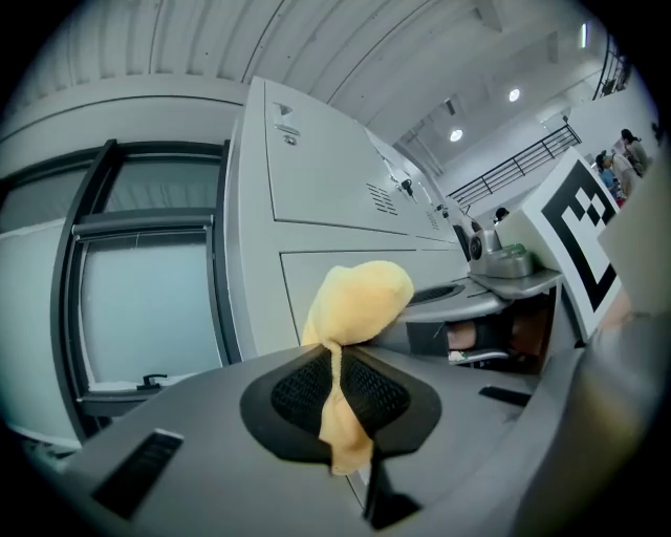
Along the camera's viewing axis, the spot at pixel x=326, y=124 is 0.281 m out.
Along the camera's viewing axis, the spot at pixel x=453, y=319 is 0.068 m out.
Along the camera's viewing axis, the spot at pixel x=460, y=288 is 0.096 m out.
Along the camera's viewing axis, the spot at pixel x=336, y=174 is 0.219 m out.
